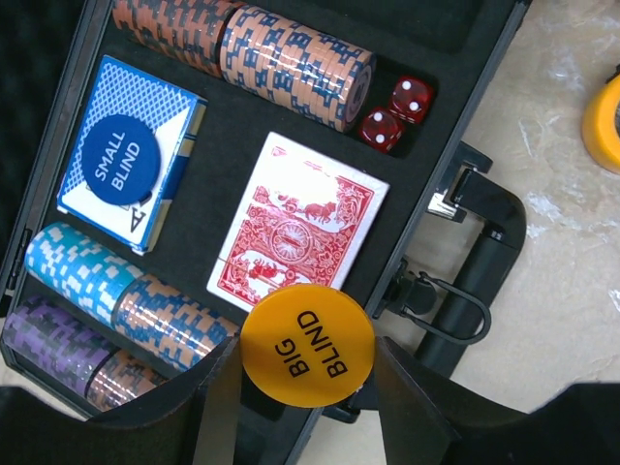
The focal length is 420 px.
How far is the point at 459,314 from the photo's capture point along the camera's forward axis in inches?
8.98

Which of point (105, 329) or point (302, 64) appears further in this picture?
point (105, 329)

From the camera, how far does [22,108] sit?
25.4cm

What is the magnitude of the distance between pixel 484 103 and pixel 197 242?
0.591ft

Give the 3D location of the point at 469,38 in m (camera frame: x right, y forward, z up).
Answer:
(0.073, 0.190, 0.088)

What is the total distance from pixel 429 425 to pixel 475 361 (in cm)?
19.9

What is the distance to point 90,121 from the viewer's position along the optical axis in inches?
9.29

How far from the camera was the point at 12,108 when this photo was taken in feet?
0.828

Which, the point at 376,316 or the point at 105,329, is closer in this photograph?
the point at 376,316

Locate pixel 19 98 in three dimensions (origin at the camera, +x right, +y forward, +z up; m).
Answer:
(-0.173, 0.252, 0.080)

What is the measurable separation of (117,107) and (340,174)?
0.424 ft

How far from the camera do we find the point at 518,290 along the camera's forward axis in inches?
9.47

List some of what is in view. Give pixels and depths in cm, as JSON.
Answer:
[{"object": "yellow disc", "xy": [309, 338], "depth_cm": 14.7}]

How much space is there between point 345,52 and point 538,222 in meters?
0.143

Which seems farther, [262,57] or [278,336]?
[262,57]

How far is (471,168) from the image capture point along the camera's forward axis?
7.98 inches

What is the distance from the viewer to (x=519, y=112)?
233 mm

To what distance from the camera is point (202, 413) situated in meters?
0.080
